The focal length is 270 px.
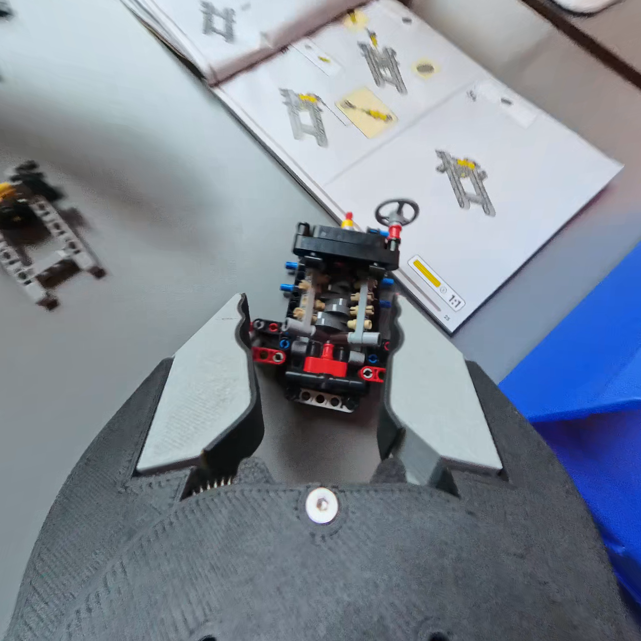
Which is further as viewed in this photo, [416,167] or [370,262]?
[416,167]

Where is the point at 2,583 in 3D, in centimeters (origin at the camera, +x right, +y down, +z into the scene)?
(-15.9, 13.2, 13.5)

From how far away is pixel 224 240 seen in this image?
18.6 centimetres

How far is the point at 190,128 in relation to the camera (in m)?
0.207

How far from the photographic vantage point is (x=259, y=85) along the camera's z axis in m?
0.216

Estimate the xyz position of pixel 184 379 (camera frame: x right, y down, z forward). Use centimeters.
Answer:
(-4.1, 1.8, 8.1)

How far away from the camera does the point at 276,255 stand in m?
0.185

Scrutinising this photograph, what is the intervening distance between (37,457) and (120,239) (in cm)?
13.7

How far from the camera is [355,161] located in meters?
0.203

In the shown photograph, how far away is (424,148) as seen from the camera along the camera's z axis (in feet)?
0.685

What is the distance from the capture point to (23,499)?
5.67 inches

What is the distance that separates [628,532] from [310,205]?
230 millimetres

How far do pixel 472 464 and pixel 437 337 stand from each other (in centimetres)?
4.9

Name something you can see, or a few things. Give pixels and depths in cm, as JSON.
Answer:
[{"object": "engine chassis", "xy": [335, 322], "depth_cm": 14.5}]

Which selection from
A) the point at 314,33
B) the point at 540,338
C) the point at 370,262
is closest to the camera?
the point at 370,262

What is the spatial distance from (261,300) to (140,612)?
0.490 feet

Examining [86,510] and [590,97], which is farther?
[590,97]

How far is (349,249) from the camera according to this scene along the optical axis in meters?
0.136
